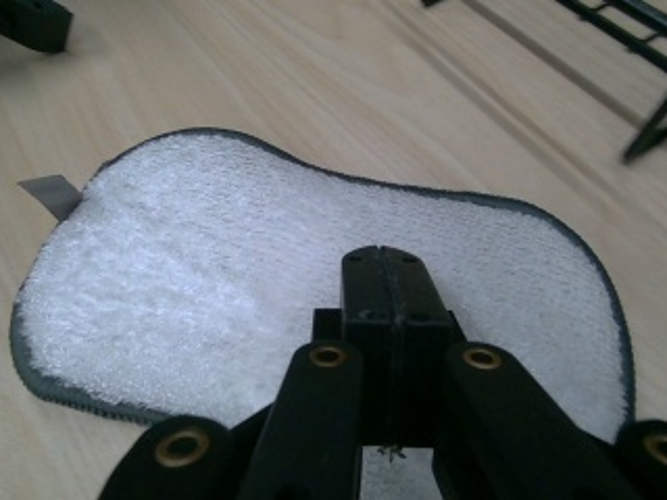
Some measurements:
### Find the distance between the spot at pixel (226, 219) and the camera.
0.146 m

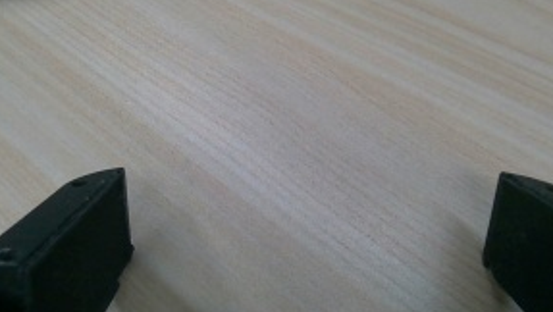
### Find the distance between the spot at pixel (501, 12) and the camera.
0.142 m

